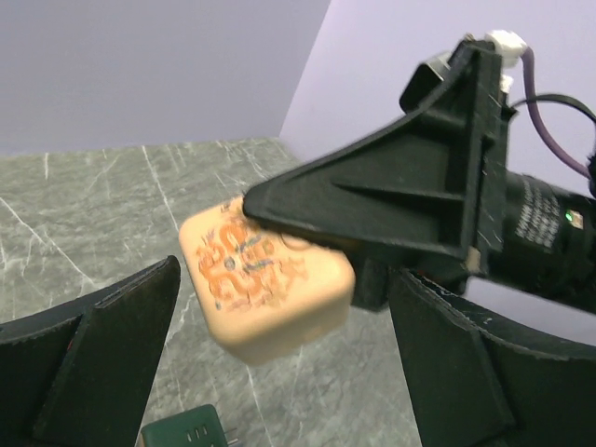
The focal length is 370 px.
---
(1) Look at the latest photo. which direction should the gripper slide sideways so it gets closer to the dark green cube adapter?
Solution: left
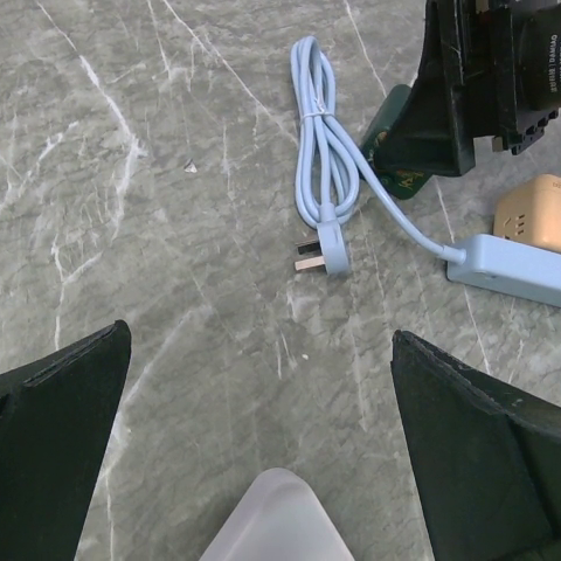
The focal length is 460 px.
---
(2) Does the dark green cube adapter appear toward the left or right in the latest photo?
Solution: right
